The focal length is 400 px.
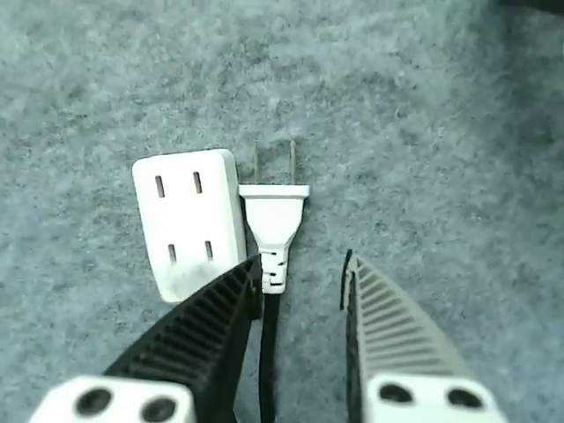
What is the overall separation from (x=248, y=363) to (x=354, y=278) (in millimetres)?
66

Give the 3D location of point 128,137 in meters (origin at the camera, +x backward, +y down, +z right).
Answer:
(-0.139, -0.026, -0.054)

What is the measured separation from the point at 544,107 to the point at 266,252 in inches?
4.36

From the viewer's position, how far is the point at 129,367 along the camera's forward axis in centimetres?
8.2

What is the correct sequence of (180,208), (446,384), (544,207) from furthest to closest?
(544,207), (180,208), (446,384)

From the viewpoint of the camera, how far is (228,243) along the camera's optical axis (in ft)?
0.418

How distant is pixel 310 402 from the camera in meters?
0.158

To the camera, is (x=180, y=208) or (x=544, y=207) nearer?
(x=180, y=208)

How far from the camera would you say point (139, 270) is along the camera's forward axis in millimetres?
147

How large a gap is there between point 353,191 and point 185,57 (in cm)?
7.5

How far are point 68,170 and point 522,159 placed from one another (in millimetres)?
162

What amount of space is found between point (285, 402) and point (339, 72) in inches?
4.96

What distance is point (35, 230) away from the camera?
0.144 meters

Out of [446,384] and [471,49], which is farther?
[471,49]

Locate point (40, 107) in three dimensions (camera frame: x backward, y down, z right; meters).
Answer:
(-0.137, -0.036, -0.083)

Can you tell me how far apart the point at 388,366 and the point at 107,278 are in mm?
108

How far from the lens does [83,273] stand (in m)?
0.147

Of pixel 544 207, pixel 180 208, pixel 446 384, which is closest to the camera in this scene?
pixel 446 384

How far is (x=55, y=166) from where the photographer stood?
0.140 meters

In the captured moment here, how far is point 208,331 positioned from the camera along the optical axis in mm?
95

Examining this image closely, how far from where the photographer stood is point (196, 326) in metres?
0.096

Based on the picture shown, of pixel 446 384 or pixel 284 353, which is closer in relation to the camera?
pixel 446 384

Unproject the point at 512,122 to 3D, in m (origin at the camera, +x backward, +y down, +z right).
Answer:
(-0.142, -0.032, 0.082)
